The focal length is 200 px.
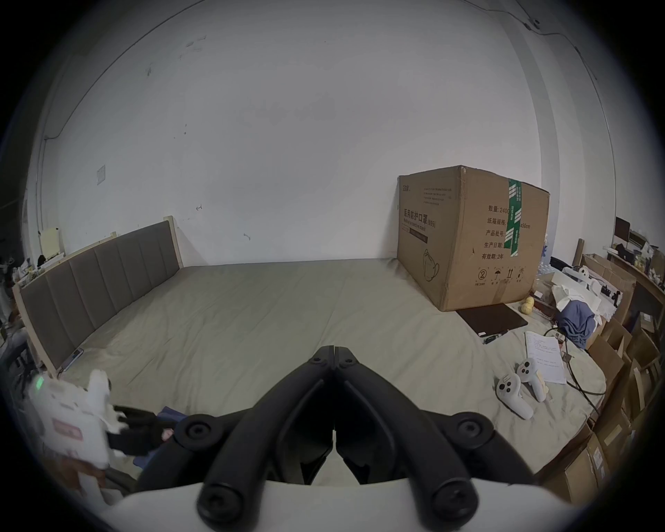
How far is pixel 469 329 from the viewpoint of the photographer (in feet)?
1.695

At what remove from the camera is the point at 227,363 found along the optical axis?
430 millimetres

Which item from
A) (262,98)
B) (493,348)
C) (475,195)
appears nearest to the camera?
(493,348)

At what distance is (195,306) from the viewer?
69.1cm

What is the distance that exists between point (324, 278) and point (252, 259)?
1.838ft

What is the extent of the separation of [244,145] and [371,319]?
3.755 feet

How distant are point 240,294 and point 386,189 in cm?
95.0

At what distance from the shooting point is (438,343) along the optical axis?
0.481 metres

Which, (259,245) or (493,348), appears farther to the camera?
(259,245)

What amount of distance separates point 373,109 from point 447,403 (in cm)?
131.8

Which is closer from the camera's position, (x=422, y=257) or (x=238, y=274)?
(x=422, y=257)

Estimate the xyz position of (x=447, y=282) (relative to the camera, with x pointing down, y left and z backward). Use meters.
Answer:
(0.055, -0.394, -0.599)

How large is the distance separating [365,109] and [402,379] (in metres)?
1.253

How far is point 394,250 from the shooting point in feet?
3.934

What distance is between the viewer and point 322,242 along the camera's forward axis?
117.6cm

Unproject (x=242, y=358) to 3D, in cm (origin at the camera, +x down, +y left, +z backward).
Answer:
(24.4, 23.6, -45.1)

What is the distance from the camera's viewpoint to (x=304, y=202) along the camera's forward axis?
1088 millimetres

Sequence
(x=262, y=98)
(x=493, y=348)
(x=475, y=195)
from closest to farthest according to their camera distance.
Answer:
(x=493, y=348)
(x=475, y=195)
(x=262, y=98)

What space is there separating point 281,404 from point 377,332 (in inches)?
21.00

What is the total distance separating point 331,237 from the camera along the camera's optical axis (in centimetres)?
116.6

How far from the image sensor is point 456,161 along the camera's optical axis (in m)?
0.976

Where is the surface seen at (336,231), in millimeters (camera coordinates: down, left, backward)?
(-207, -25, -1152)

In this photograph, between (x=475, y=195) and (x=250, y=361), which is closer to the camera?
(x=250, y=361)
